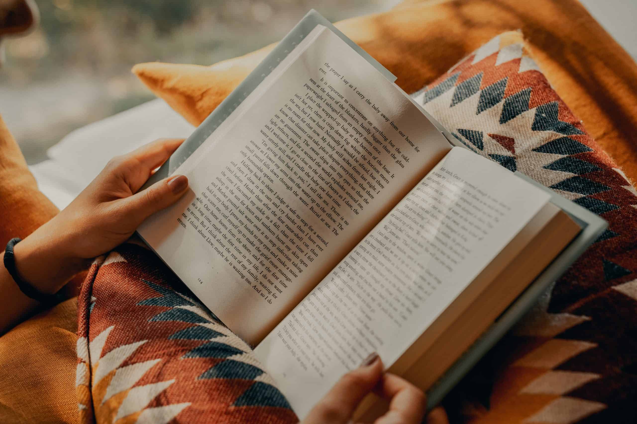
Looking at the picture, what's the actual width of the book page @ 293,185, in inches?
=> 4.8 inches.
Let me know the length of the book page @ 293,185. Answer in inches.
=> 7.8 inches.
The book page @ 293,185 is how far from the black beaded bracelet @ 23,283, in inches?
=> 9.2 inches.
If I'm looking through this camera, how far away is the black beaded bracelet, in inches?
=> 15.5 inches.
